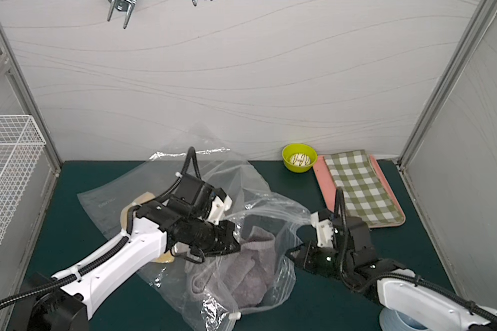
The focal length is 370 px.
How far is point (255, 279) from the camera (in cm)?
87.2
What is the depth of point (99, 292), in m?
0.480
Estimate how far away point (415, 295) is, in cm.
56.5
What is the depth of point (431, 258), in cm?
102.9
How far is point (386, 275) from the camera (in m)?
0.607
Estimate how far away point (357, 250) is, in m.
0.693
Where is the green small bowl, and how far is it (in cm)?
(298, 157), 121.3 cm
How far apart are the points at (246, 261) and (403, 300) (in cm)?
35.4
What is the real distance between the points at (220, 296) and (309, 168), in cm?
58.3
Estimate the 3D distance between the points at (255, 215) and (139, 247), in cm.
31.5
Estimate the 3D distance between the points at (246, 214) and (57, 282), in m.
0.444
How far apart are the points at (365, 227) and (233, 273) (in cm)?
31.3
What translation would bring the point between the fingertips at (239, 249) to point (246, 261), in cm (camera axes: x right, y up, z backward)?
1.8, -3.3, -3.1
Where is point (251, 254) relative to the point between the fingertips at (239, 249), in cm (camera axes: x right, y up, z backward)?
3.0, -1.9, -4.0
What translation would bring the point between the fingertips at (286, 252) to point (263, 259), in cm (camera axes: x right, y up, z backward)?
-5.7, -1.7, 0.6
